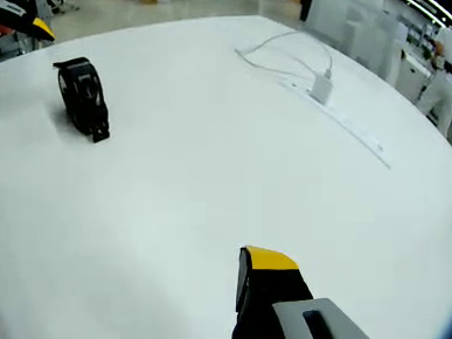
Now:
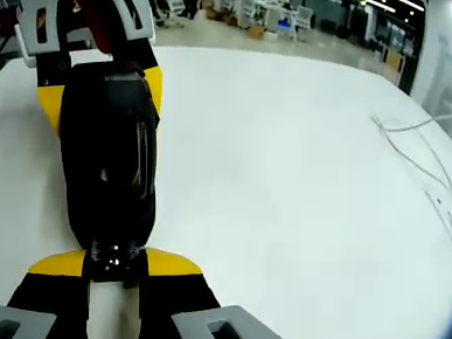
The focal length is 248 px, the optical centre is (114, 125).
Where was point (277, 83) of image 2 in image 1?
[160, 43]
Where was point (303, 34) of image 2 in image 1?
out of view
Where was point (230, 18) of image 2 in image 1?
out of view
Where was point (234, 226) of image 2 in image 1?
[146, 109]
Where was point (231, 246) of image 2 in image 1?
[147, 115]
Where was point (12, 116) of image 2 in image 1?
[7, 102]
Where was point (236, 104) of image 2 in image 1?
[135, 62]
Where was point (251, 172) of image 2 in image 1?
[149, 89]
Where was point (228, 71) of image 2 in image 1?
[127, 44]
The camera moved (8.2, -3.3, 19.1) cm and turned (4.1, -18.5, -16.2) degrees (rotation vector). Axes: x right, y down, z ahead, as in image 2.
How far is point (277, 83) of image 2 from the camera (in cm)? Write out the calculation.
Same point in image 1: (160, 43)
Lens distortion: too large to triangulate
Estimated depth ≈ 31.1 cm
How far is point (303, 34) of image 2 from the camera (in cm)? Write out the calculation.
Same point in image 1: out of view, so can't triangulate
Estimated depth ≈ 314.9 cm
